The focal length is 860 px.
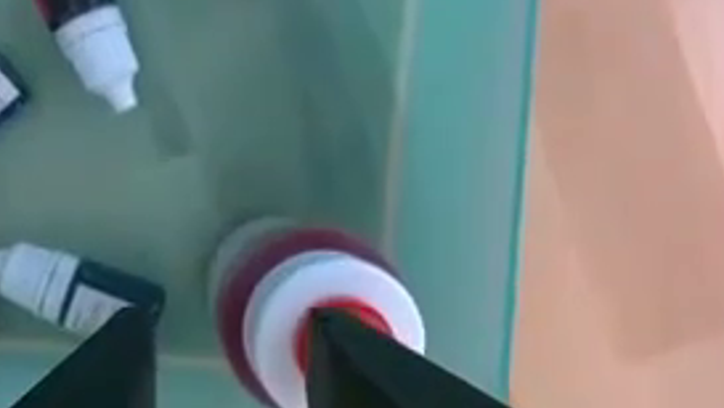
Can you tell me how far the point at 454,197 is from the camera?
0.800 feet

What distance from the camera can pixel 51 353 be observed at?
220mm

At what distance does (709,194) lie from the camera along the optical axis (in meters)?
0.26

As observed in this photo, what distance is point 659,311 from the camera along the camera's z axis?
0.843 feet

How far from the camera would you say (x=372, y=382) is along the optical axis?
8.9 cm

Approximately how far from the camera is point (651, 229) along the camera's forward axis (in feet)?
0.84

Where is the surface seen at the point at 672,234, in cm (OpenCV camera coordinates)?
(8.1, 0.8, 25.8)

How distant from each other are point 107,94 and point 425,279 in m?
0.10

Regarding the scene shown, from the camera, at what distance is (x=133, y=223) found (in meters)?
0.23

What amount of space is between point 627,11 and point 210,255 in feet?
0.43

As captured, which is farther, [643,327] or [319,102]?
[643,327]

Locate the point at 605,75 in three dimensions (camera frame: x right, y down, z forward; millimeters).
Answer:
(63, -35, 253)

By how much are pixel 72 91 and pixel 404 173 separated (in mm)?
92

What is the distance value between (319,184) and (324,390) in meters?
0.13

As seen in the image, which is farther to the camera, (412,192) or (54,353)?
(412,192)

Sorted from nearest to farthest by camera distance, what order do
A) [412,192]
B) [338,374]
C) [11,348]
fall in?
[338,374] → [11,348] → [412,192]

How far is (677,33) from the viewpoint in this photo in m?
0.26
